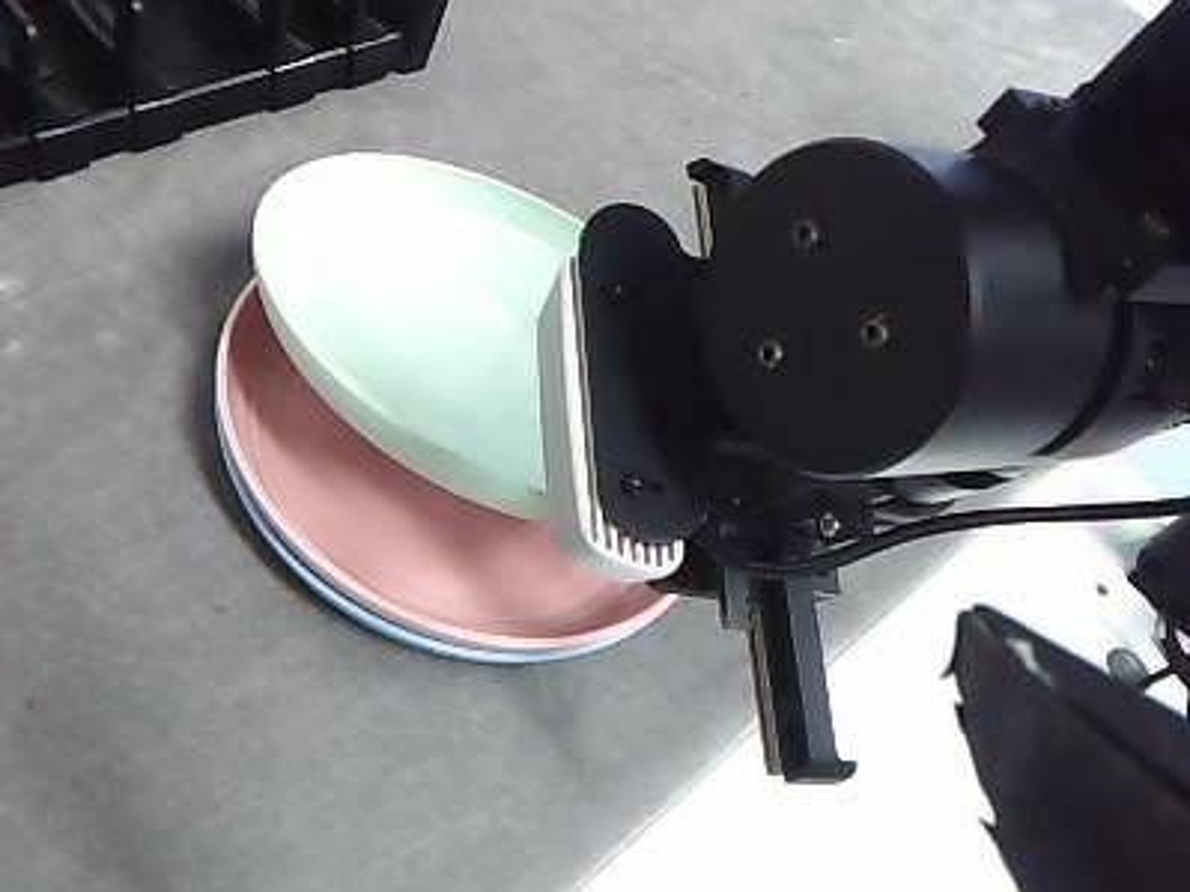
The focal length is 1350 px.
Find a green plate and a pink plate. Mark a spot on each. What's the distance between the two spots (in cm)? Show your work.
Green plate: at (407, 269), depth: about 51.2 cm
Pink plate: at (451, 568), depth: about 49.7 cm
Gap across the image: about 11.2 cm
Depth gap = 51.2 - 49.7 = 1.5 cm
Total distance = sqrt(gap across the image^2 + depth gap^2) = sqrt(11.2^2 + 1.5^2) = 11.3 cm
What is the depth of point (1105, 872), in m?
0.098
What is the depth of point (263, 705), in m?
0.452
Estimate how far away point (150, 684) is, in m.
0.446
